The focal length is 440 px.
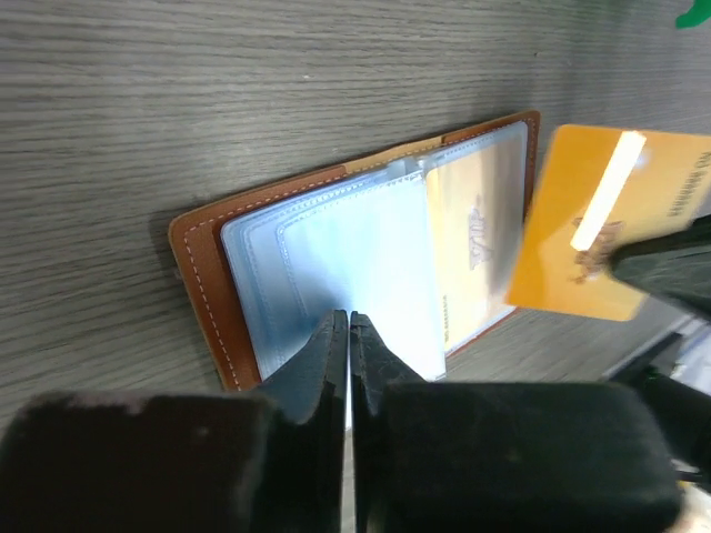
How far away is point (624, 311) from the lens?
18.1cm

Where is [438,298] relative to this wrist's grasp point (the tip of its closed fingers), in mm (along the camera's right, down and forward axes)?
(37, -6, 33)

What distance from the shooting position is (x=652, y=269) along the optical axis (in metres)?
0.162

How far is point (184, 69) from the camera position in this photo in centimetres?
10.6

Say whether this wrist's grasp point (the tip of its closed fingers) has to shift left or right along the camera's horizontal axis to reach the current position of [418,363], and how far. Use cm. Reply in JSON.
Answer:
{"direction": "right", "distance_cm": 3.0}

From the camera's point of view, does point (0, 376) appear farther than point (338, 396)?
Yes

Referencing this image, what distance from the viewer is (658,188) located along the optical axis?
0.497ft

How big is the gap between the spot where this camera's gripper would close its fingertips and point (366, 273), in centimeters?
1.8

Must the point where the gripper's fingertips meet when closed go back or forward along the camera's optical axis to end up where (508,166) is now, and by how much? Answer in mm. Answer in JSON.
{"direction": "forward", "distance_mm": 37}

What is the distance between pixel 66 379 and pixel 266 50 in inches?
3.99

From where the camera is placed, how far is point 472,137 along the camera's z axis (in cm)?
16.9

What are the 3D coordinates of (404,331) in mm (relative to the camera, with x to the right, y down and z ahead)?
(19, 25, 176)

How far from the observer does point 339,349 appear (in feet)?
0.346

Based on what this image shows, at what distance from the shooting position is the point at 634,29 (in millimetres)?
223

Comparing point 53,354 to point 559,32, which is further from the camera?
point 559,32

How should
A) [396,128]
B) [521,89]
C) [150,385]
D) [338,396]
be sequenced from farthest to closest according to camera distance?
[521,89], [396,128], [150,385], [338,396]

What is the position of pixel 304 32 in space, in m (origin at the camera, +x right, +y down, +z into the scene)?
(-0.014, -0.066, 0.121)

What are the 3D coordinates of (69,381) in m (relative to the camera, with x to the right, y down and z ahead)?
(-0.075, 0.029, 0.113)

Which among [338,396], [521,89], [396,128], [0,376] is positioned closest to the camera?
[338,396]

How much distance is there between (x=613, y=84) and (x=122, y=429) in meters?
0.272

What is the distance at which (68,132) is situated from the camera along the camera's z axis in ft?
0.316

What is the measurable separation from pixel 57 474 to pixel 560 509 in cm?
3.5

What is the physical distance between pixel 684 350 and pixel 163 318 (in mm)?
586

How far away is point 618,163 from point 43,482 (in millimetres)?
174

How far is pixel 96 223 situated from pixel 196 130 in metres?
0.034

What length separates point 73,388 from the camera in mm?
114

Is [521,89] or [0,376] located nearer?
[0,376]
